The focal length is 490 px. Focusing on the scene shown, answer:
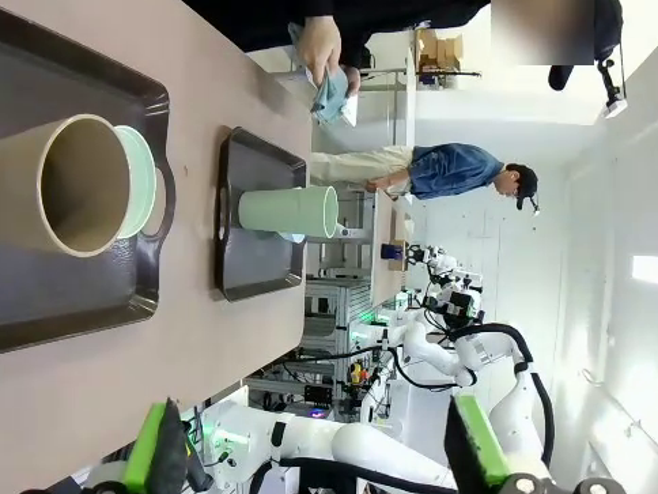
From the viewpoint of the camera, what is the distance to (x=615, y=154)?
11.658ft

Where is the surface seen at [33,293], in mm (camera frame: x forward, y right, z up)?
(416, -285, -42)

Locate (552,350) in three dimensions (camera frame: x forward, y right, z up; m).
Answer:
(4.654, 2.301, -1.055)

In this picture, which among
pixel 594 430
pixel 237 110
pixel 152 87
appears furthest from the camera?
pixel 594 430

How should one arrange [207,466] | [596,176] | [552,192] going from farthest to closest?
[552,192], [596,176], [207,466]

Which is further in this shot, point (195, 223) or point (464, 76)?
point (464, 76)

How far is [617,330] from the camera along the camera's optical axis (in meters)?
3.264

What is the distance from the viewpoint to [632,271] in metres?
3.078

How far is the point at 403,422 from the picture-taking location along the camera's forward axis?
275.1 centimetres

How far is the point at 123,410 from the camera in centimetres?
55.4

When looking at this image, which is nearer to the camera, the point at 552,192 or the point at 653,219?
the point at 653,219

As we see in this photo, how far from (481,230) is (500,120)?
1245 millimetres

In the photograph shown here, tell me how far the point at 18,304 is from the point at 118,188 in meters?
0.189

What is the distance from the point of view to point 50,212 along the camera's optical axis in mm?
334

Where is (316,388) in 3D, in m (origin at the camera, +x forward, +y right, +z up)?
(2.574, -0.073, -0.757)

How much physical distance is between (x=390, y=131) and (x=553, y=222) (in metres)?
1.988

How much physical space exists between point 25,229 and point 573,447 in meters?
4.717

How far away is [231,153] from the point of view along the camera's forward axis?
812 millimetres

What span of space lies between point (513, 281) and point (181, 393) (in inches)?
184.55

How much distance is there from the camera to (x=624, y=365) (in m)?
3.043

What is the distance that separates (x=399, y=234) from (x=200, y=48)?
8.300ft

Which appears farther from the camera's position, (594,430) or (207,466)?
(594,430)

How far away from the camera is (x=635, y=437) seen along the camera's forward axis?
2663 mm
